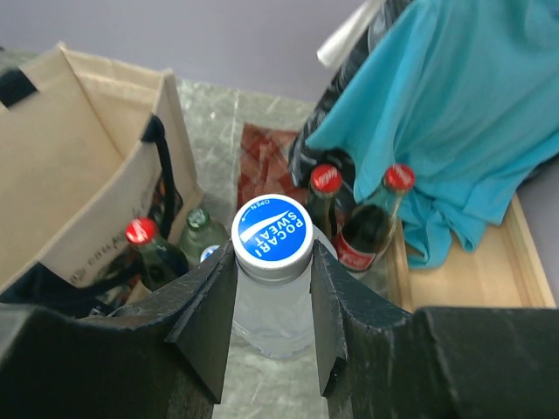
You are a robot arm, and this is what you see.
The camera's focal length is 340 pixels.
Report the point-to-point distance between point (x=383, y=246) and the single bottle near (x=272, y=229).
0.287 m

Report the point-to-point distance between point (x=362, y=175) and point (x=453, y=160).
0.216 m

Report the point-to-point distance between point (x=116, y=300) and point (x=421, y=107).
0.434 m

